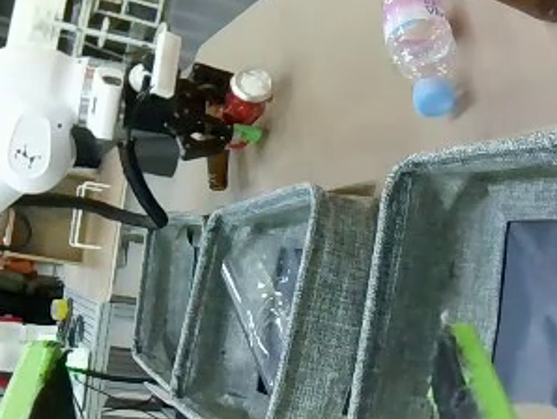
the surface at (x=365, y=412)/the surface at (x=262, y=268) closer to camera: the surface at (x=365, y=412)
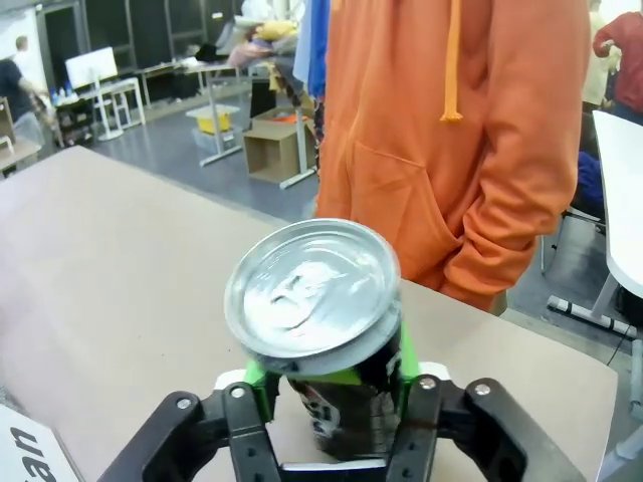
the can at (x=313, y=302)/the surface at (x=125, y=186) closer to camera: the can at (x=313, y=302)
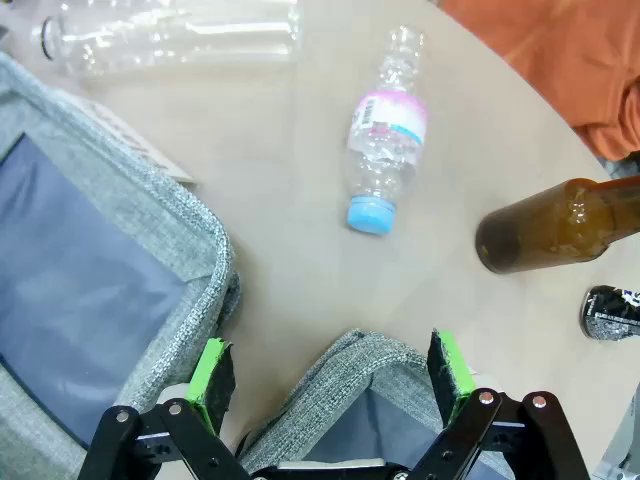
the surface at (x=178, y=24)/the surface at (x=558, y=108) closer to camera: the surface at (x=178, y=24)
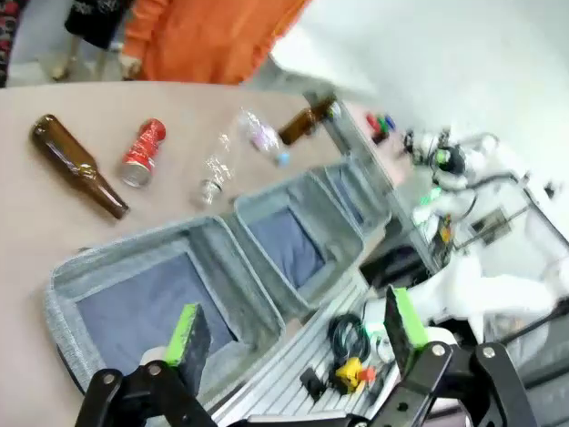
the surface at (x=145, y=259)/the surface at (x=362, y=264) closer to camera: the surface at (x=145, y=259)
